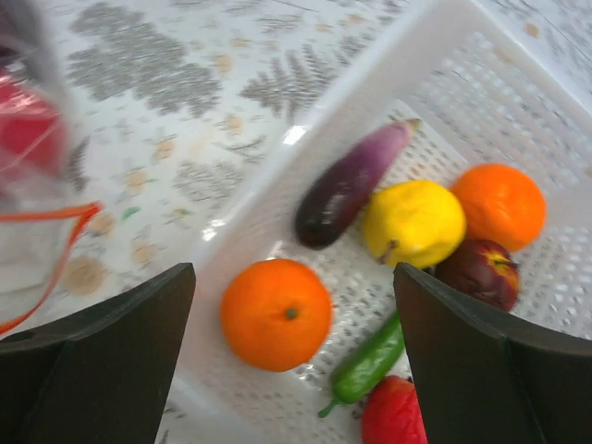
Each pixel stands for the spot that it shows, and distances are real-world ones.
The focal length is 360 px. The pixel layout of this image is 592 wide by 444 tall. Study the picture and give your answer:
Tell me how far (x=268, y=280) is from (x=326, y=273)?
0.092 meters

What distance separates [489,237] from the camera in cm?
29.6

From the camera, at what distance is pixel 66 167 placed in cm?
27.1

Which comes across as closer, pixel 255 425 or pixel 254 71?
pixel 255 425

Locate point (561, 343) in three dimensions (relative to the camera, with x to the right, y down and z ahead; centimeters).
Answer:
(5.1, 2.3, 6.9)

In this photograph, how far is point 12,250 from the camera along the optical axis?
0.253 metres

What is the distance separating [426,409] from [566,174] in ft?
1.036

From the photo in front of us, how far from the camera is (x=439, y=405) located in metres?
0.102

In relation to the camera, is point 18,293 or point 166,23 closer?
point 18,293

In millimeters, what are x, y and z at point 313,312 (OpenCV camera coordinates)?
(11, 54, 229)

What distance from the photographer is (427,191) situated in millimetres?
274

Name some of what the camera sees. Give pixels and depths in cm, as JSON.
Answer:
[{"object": "white plastic basket", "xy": [277, 180], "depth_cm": 21.1}]

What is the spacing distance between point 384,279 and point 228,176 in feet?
0.539

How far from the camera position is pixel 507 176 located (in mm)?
304

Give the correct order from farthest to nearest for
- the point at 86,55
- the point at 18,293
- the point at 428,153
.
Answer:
the point at 428,153 > the point at 86,55 > the point at 18,293

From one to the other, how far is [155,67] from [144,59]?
11 mm

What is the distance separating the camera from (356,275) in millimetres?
319

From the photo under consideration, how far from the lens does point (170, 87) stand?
1.003 feet
